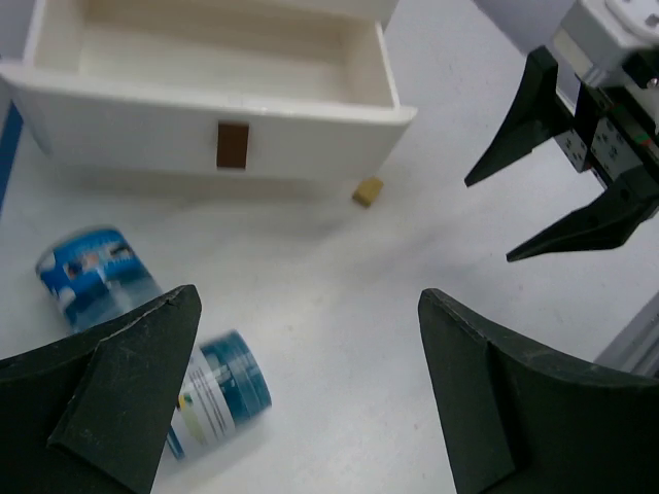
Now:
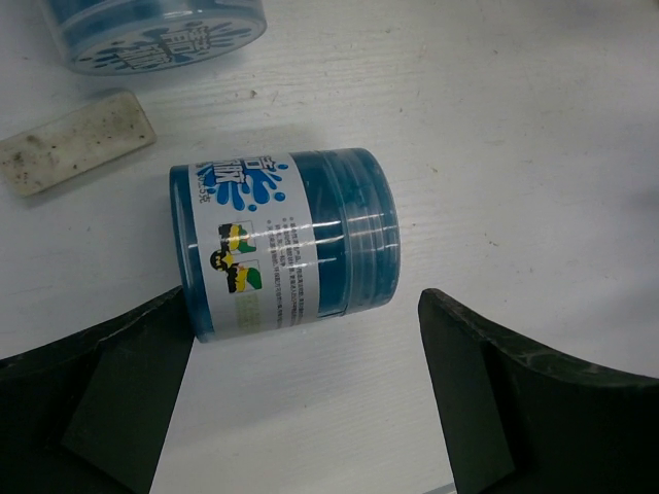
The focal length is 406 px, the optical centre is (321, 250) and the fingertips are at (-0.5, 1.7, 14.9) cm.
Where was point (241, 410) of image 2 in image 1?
out of view
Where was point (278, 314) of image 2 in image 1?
[211, 424]
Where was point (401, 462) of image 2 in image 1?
out of view
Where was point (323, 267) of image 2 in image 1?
[224, 390]
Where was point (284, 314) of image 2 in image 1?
[214, 423]
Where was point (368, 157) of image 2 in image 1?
[234, 333]
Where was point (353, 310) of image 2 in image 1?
[253, 412]
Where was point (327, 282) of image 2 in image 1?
[229, 398]
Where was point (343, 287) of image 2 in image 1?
[240, 399]
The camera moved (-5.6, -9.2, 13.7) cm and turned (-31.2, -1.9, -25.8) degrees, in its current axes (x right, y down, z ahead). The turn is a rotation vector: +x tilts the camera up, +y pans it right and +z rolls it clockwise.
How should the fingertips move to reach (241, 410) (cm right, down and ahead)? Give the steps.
Same point in image 1: out of view, so can't triangulate
Depth by eye: about 20.4 cm
Right of the camera = (x - centre x) * depth / focal length = (241 - 321) * 20.4 / 406 = -4.0 cm
Down from the camera = (y - centre y) * depth / focal length = (410 - 250) * 20.4 / 406 = 8.0 cm
From the fingertips = (right, down, depth) - fingertips = (-4.0, 8.0, 20.4) - (-0.5, 1.7, 14.9) = (-3.5, 6.3, 5.5) cm
Would the fingertips close on that exact spot? no
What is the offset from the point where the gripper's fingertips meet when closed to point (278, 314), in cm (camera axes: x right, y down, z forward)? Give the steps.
Same point in image 1: (211, 424)
Lens distortion: small
With the camera's turn undone = (211, 424) rotated by (31.2, 1.9, 25.8) degrees = (217, 141)
Disparity in y = 141 - 314 = -173 px
Pixels from centre = 141 - 250 = -109 px
Depth = (focal length * move down - pixels from centre * move ahead) / disparity = (406 * (-9.2) - (-109) * 13.7) / (-173) = (-3735.2 - (-1493.3)) / (-173) = -2241.9 / (-173) = 13.0 cm
Right of the camera = (x - centre x) * depth / focal length = (278 - 321) * 13.0 / 406 = -1.4 cm
Down from the camera = (y - centre y) * depth / focal length = (314 - 250) * 13.0 / 406 = 2.0 cm
From the fingertips = (right, down, depth) - fingertips = (-1.4, 2.0, 13.0) - (-0.5, 1.7, 14.9) = (-0.9, 0.3, -1.9) cm
Would the fingertips close on that exact spot? maybe
